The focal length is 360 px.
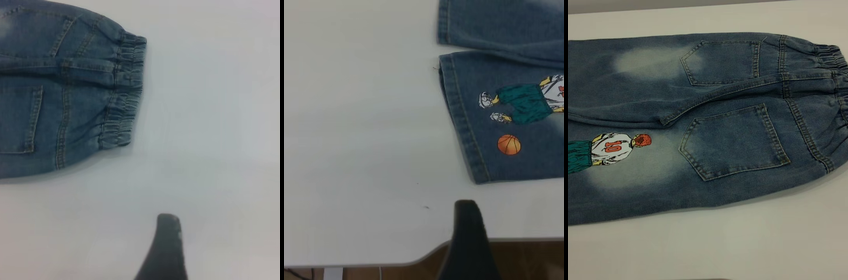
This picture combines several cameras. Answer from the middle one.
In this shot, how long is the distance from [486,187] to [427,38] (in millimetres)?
242

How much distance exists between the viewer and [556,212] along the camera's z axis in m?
0.39

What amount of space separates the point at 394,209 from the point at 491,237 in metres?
0.10

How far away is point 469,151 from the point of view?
417 millimetres

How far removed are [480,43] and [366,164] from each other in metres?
0.23

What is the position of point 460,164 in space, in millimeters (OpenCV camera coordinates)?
(42, 28, 412)

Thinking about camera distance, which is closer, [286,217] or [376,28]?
[286,217]

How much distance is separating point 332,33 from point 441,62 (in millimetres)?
167

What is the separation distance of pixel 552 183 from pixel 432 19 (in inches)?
11.64

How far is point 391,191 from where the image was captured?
391mm

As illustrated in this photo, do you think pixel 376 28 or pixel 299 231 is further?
pixel 376 28

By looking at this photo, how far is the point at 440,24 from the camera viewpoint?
1.720 feet

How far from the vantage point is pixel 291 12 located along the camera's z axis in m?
0.54

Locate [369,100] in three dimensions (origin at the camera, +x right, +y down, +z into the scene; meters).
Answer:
(-0.070, -0.051, 0.457)

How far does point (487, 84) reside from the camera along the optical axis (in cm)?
46.5

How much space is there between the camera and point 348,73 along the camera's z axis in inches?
18.85

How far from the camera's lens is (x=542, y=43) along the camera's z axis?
0.48m

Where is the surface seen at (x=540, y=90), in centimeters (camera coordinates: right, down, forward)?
(14.8, -6.3, 46.2)

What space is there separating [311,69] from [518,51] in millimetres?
276

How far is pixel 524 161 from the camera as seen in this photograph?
0.41 metres
